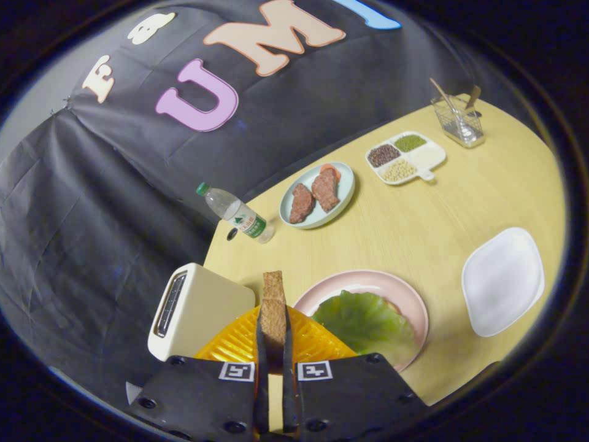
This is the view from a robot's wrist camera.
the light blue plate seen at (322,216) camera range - 44.1 centimeters
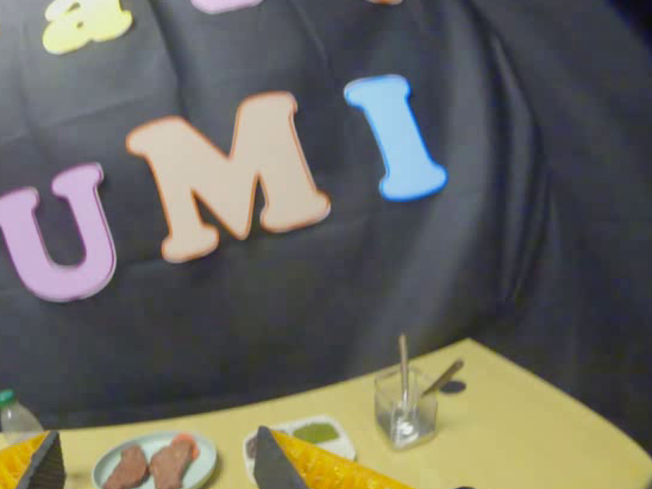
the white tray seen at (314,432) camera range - 56.0 centimeters
